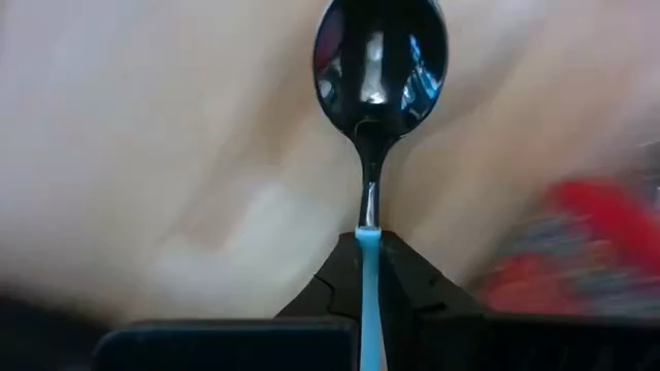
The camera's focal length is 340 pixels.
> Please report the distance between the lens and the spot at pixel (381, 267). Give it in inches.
roughly 3.3 in
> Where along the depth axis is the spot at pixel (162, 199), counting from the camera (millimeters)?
roughly 97 mm
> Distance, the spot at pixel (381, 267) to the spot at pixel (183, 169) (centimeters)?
roughly 6.0 cm
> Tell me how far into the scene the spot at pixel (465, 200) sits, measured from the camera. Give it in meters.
roughly 0.105 m
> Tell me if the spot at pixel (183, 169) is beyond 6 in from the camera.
no
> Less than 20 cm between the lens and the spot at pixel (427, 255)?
yes
